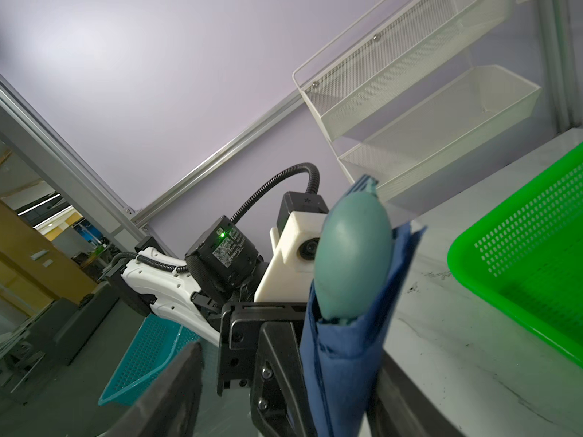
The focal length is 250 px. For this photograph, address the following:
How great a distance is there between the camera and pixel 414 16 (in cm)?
48.3

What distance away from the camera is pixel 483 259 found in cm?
40.6

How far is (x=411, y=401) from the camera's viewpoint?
0.217 feet

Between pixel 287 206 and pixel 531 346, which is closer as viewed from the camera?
pixel 287 206

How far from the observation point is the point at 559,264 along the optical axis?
392mm

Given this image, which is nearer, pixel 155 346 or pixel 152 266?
pixel 152 266

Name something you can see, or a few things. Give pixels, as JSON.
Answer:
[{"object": "utensils", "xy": [352, 257]}]

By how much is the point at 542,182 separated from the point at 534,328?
0.238m

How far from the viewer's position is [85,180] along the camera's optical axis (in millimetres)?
576

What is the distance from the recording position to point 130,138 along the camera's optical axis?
0.566 m

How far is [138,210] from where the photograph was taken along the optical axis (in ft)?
2.078

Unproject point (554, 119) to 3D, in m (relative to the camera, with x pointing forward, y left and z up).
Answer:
(0.595, -0.603, 0.215)

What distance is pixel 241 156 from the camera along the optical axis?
23.25 inches

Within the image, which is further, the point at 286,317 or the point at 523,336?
the point at 523,336

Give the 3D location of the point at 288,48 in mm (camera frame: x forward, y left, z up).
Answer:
(504, 8, 333)

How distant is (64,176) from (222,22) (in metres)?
0.503

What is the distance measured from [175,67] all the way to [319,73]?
31.0cm

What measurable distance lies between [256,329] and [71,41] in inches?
26.88
